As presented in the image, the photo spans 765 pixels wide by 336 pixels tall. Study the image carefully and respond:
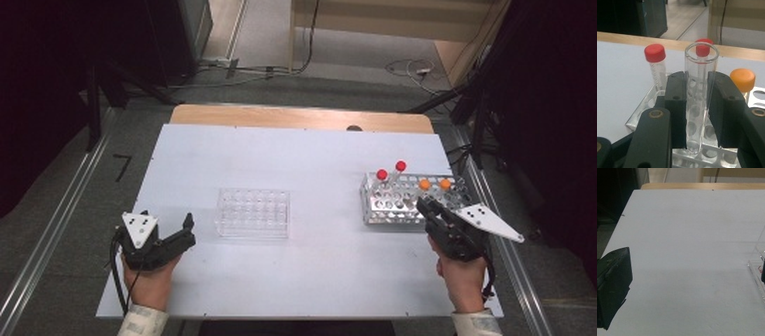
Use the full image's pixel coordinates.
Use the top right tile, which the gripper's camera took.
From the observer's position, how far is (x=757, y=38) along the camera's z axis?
6.784 ft

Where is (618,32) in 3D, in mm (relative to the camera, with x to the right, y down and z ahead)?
(-530, -434, 1515)

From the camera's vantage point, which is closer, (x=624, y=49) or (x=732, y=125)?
(x=732, y=125)

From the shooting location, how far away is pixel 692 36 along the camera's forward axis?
2.224 meters

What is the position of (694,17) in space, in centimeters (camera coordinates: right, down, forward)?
(21.9, -104.6, 279.6)

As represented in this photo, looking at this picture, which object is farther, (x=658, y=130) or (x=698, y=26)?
(x=698, y=26)

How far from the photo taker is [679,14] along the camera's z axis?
2.903 meters

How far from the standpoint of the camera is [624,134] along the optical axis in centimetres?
25.8

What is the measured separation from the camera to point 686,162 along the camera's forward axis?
0.188m

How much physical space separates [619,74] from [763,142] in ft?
1.193

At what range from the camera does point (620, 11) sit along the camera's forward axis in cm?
144.1

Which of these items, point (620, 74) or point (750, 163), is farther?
point (620, 74)

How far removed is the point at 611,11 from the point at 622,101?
1307 mm

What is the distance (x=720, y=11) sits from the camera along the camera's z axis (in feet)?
4.660

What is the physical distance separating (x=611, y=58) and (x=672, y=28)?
2113 millimetres

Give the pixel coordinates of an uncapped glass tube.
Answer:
(698,92)

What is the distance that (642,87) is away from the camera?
34.3cm

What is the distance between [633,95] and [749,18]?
4.371 ft
